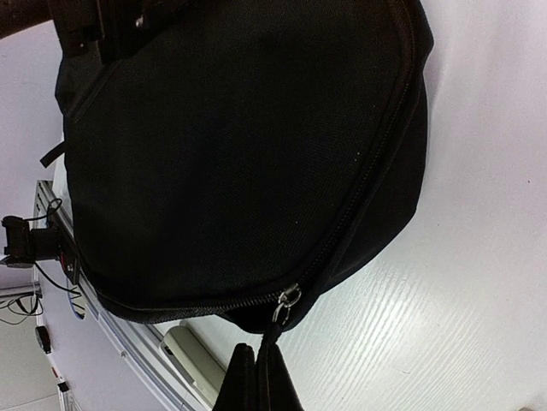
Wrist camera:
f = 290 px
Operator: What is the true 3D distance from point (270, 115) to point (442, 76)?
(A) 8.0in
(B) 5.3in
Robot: B
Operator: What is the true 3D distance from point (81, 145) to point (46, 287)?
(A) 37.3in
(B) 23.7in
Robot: B
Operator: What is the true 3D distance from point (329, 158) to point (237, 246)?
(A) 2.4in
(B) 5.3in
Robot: A
